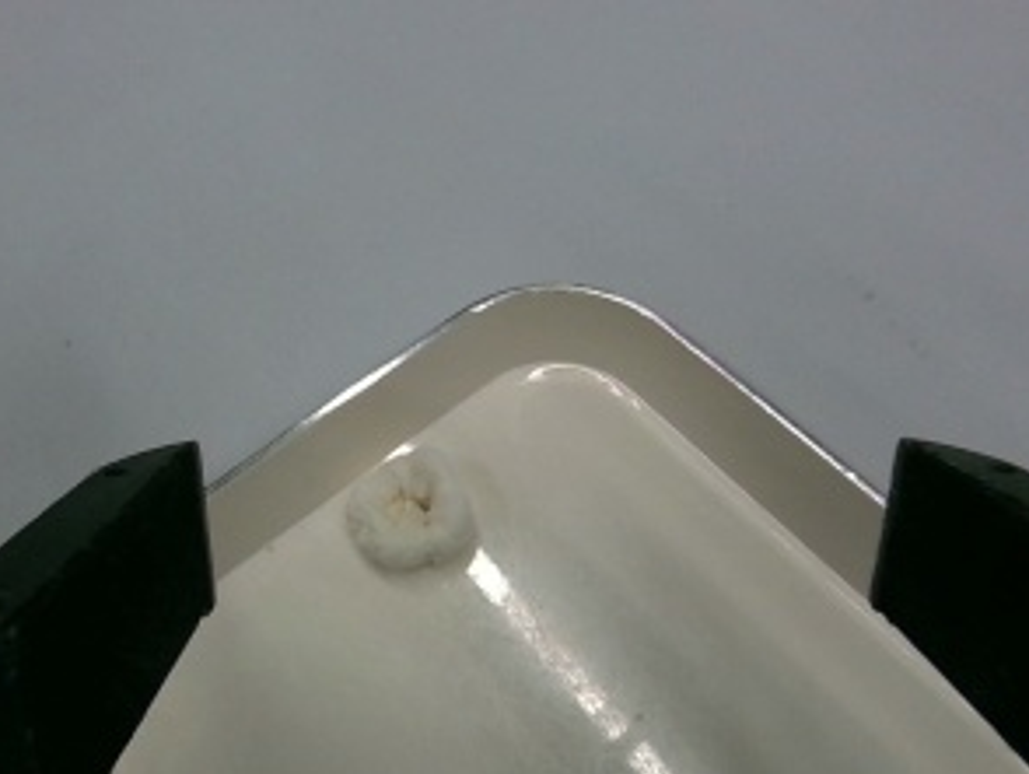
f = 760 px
- how far is it the shallow white tray seen at (x=638, y=677) to the white puff seen at (x=407, y=513)
In cm, please.
- 5.1 cm.
- For a two-finger grasp, how wide is the white puff? In cm, please.
- 2.4 cm.
- What's the distance to the shallow white tray from the camera position? In cm, please.
- 13.4 cm.
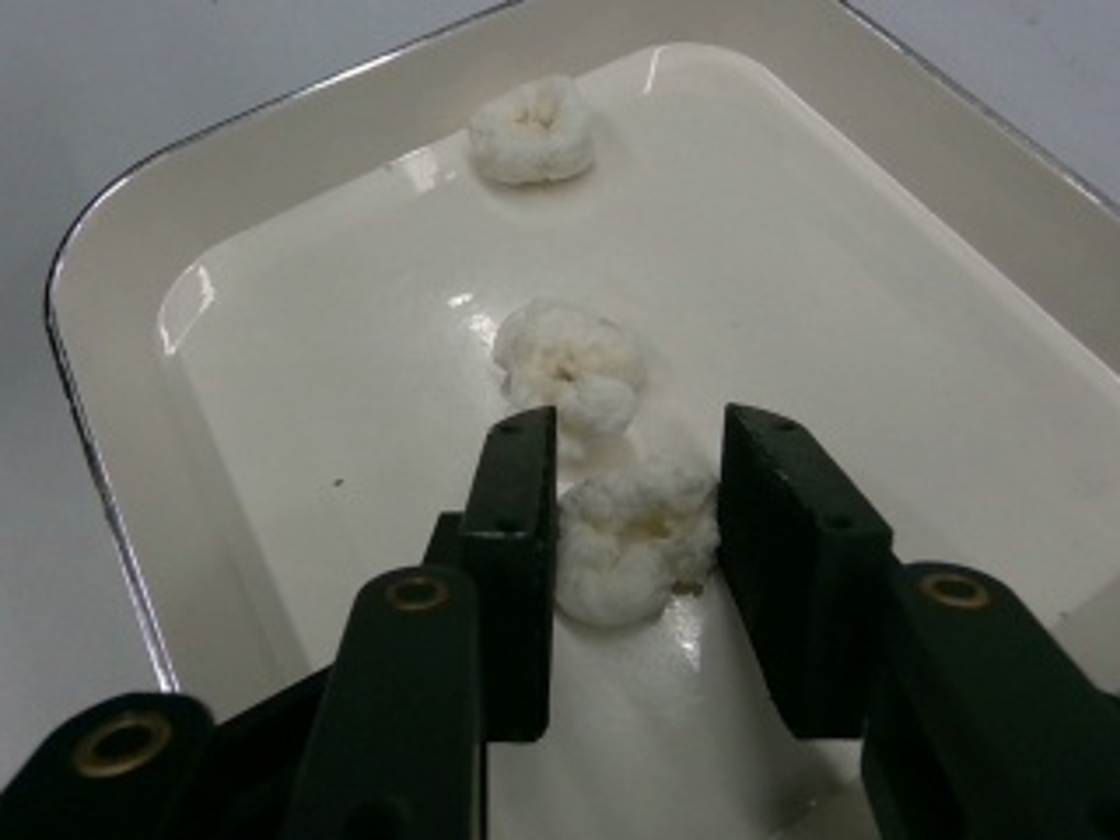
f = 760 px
- how far is it the shallow white tray seen at (x=862, y=271) to the white puff seen at (x=530, y=127)
In cm, please.
- 6.6 cm.
- What's the distance to the white puff seen at (x=530, y=127) from the camera position? In cm, please.
- 14.3 cm.
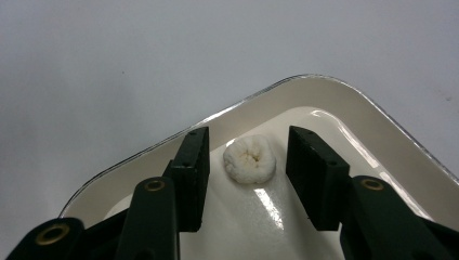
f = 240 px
- how far is it the white puff seen at (x=249, y=159) to the shallow white tray seen at (x=257, y=226)
In cm, please.
- 2.9 cm.
- What's the distance to the shallow white tray from the camera position? In cm, please.
- 10.2 cm.
